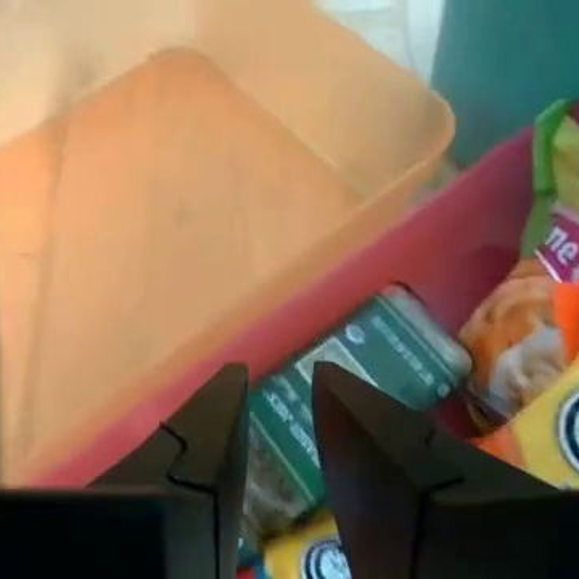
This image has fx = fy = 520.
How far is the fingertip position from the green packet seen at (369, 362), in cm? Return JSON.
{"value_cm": 6.2}

